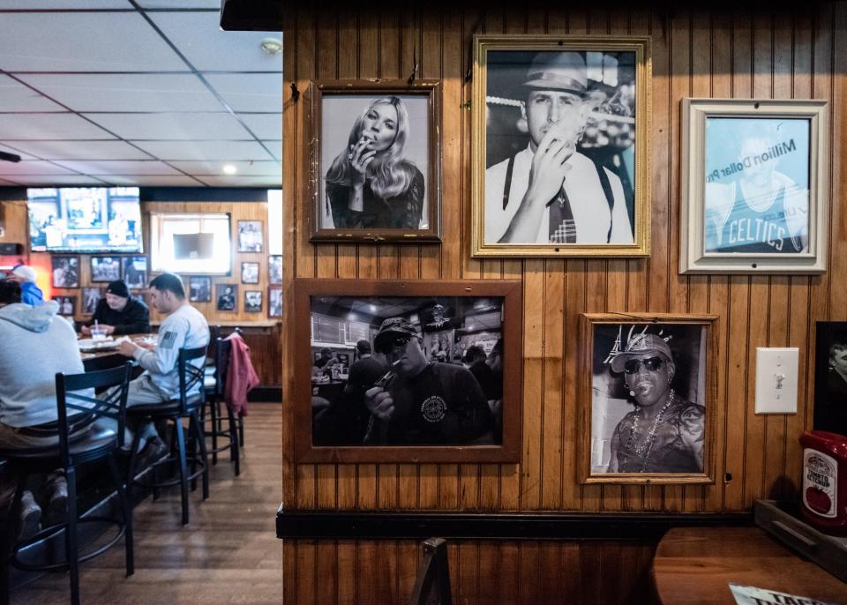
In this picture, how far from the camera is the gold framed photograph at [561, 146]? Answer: Approximately 100.3 centimetres
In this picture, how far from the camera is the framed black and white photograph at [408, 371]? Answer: Approximately 101.6 centimetres
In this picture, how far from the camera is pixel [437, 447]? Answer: Approximately 102.0 centimetres
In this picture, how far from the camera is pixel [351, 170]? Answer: Approximately 100.0 centimetres
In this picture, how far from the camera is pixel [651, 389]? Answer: Approximately 101.8 centimetres
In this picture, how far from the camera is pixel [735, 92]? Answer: Approximately 101.6 centimetres
